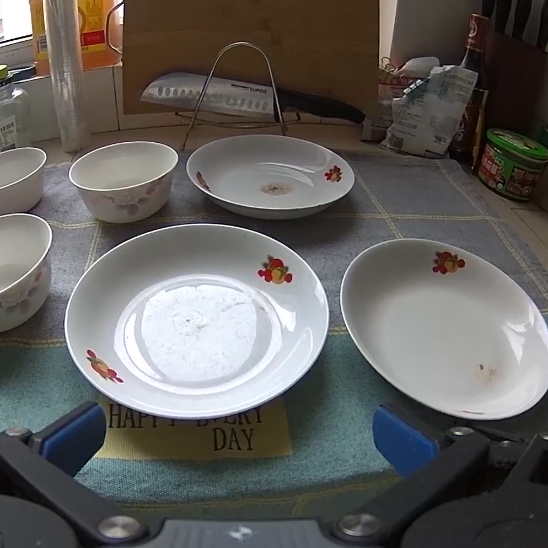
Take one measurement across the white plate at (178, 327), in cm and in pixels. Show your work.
Physical size ≈ 17.7 cm
Edges: (65, 321), (328, 321)
Apparent size = 328 − 65 = 263 px
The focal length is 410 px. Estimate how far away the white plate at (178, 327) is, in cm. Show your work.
Depth = focal length × physical size ÷ apparent size = 410 × 17.7 ÷ 263 = 27.6 cm
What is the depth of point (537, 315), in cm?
27.7
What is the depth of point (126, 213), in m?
0.367
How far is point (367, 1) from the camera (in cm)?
44.0
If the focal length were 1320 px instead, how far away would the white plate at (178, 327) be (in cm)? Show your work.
Depth = focal length × physical size ÷ apparent size = 1320 × 17.7 ÷ 263 = 88.8 cm
